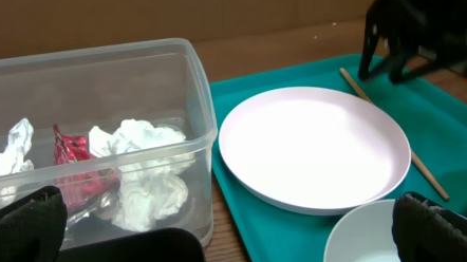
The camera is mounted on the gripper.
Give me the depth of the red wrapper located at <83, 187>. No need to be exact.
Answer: Approximately 22 cm.
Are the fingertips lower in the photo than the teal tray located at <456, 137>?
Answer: Yes.
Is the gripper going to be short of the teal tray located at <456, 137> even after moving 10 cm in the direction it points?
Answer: Yes.
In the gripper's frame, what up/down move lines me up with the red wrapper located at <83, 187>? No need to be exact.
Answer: Go 9 cm down.
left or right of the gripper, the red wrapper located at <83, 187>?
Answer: Left, judging by the image.
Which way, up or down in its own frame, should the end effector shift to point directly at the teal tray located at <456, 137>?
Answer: You'd move down.
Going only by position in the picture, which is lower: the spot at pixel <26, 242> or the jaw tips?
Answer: The spot at pixel <26, 242> is lower in the picture.
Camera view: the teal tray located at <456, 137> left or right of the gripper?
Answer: Right.
